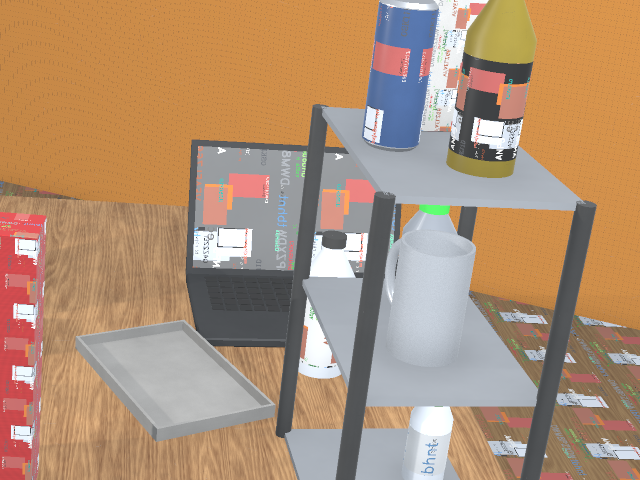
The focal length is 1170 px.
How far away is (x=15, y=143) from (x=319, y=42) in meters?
1.137

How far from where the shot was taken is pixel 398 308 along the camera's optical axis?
3.542 ft

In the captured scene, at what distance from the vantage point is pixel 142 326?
1496mm

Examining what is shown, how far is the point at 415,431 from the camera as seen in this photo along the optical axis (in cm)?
122.0

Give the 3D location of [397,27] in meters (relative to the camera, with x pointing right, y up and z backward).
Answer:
(0.067, 0.184, -1.018)

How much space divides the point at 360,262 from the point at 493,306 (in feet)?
5.788

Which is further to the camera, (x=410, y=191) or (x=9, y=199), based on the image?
(x=9, y=199)

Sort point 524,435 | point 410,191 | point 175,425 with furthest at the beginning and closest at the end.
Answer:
point 524,435
point 175,425
point 410,191

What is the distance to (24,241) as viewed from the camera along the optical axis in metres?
1.041

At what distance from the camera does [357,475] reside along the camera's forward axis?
1.243 metres

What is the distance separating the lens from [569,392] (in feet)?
9.747

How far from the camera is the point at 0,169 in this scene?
3.948m

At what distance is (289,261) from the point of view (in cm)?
171.0

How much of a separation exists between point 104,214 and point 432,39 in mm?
981

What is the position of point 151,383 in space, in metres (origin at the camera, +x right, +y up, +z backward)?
(-0.199, -0.169, -1.386)

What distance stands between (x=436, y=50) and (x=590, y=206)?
0.760 feet

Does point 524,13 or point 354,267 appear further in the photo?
point 354,267
